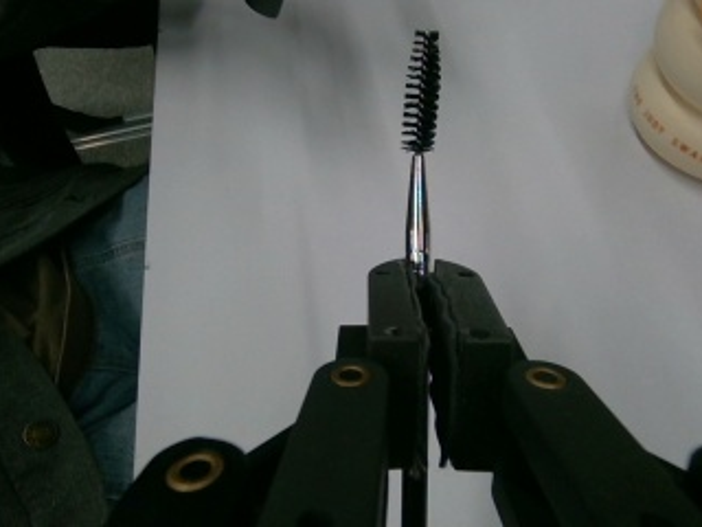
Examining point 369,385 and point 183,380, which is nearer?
point 369,385

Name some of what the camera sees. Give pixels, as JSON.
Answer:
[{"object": "grip", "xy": [420, 290]}, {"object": "thin spoolie brush", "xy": [417, 121]}]

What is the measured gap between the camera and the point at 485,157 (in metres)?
0.247

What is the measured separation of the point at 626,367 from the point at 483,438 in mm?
140

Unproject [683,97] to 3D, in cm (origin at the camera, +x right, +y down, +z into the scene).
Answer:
(14.3, -7.1, 19.7)

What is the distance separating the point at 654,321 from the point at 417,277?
14.8 centimetres

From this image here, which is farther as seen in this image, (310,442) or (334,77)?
(334,77)

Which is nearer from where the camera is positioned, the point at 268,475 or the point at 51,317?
the point at 268,475

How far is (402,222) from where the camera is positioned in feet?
0.788

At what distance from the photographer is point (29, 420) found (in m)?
0.287

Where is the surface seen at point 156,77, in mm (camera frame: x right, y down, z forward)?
(-129, -124, 323)

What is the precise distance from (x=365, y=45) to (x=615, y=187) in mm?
179

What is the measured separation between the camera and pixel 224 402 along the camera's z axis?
8.02 inches

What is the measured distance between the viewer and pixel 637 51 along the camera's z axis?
26.8 centimetres

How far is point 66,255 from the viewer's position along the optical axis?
36.7 cm

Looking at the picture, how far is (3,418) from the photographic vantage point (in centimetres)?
28.2

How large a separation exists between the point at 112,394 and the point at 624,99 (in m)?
0.364

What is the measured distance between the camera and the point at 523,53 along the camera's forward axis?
0.282m
